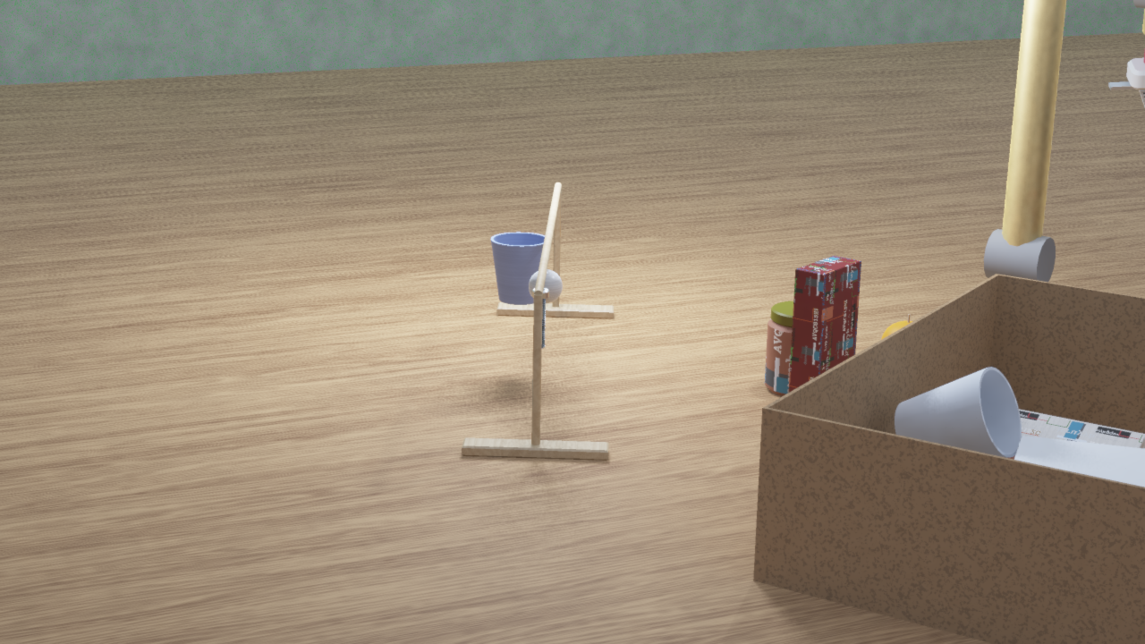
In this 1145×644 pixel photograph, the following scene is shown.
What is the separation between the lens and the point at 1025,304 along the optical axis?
7.241 ft

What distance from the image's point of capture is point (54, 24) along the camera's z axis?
439.1 centimetres

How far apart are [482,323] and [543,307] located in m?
0.48

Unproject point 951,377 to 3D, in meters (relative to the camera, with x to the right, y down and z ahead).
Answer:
(0.424, 0.063, 2.138)

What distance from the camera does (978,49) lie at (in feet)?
17.41

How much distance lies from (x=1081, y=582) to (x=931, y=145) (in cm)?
239.8

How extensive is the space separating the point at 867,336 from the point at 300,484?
2.955ft

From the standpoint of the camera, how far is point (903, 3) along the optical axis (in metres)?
5.36

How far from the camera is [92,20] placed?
4426 millimetres

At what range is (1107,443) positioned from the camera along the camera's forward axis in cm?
191.7

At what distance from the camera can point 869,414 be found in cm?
194.8

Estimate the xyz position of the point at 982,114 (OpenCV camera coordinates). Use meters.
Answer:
(0.919, -0.464, 4.278)

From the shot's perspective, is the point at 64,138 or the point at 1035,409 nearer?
the point at 1035,409

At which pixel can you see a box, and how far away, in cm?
(824, 317), 215.1 cm

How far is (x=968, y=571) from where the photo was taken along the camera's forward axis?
5.442 ft

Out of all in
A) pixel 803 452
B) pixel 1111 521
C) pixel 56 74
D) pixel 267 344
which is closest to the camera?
pixel 1111 521

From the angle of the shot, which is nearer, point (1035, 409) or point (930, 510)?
point (930, 510)

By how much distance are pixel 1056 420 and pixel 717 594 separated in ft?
1.46
